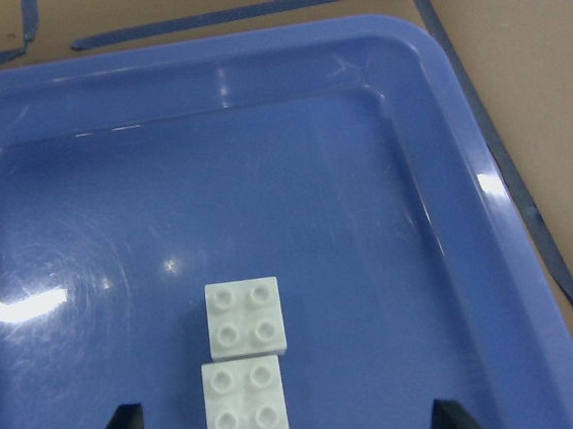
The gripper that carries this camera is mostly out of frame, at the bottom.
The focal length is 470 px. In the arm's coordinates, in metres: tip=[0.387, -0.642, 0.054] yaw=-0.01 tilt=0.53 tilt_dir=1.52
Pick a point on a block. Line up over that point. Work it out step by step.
Block: pixel (242, 389)
Where the gripper would land: (279, 419)
Error right in the picture ≈ -0.014 m
Error up in the picture ≈ 0.011 m
Picture right, in the arm's axes = (cos(yaw), sin(yaw)) = (cos(-0.01), sin(-0.01)) = (1.000, -0.010)
Picture up, in the arm's axes = (-sin(yaw), cos(yaw)) = (0.010, 1.000)
Move = error right * picture right + error up * picture up = -0.014 * (1.000, -0.010) + 0.011 * (0.010, 1.000) = (-0.014, 0.011) m
Goal = tip + move = (0.387, -0.642) + (-0.014, 0.011) = (0.373, -0.631) m
Distance to move = sqrt((-0.014)^2 + 0.011^2) = 0.018 m
Lined up already (within 0.02 m)? 0.018 < 0.02, so yes
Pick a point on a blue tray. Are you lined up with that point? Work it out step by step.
Blue tray: pixel (312, 154)
Where the gripper would land: (279, 419)
Error right in the picture ≈ 0.025 m
Error up in the picture ≈ 0.134 m
Picture right, in the arm's axes = (cos(yaw), sin(yaw)) = (cos(-0.01), sin(-0.01)) = (1.000, -0.010)
Picture up, in the arm's axes = (-sin(yaw), cos(yaw)) = (0.010, 1.000)
Move = error right * picture right + error up * picture up = 0.025 * (1.000, -0.010) + 0.134 * (0.010, 1.000) = (0.026, 0.134) m
Goal = tip + move = (0.387, -0.642) + (0.026, 0.134) = (0.413, -0.508) m
Distance to move = sqrt(0.026^2 + 0.134^2) = 0.136 m
Lined up (within 0.02 m)? 0.136 >= 0.02, so no
